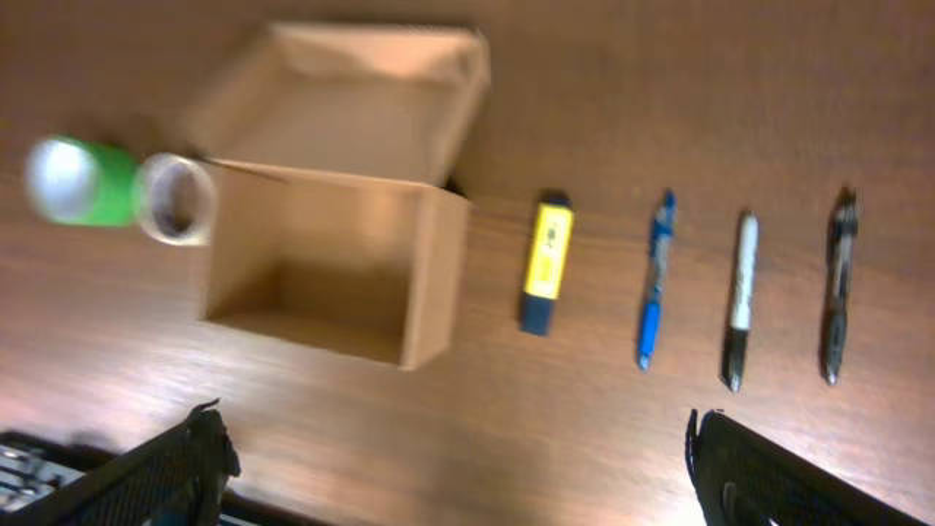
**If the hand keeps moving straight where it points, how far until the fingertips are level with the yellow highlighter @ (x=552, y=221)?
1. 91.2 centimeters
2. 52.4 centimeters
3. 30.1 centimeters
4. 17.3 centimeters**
3

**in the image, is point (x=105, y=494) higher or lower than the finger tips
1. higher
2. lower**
2

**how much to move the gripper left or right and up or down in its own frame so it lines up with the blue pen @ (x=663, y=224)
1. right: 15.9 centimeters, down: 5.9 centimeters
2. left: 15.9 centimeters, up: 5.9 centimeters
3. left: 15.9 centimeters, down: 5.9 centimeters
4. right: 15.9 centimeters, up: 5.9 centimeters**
1

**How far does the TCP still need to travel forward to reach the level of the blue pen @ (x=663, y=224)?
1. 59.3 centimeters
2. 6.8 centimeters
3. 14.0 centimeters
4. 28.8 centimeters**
4

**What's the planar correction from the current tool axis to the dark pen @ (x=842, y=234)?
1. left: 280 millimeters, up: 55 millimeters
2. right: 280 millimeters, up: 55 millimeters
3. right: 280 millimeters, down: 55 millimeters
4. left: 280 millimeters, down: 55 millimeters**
3

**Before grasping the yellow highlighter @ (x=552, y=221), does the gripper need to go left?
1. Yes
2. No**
2

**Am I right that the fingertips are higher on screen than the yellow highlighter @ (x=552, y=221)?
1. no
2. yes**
1

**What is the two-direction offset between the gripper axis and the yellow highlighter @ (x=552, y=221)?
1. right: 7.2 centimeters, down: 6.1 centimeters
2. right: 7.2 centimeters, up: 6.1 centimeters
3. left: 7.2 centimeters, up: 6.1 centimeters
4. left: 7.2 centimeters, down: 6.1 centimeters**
1

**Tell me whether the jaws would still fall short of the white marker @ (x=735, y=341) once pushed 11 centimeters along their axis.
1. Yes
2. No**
1

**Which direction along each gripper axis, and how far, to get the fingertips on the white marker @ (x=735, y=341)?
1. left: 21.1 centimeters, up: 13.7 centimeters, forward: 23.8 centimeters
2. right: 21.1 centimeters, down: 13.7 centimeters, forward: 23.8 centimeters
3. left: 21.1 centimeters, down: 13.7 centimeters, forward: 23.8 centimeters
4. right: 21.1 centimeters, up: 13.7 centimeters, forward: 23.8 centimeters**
2

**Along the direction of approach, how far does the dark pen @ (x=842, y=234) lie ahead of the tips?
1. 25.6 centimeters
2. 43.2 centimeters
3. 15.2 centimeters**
1

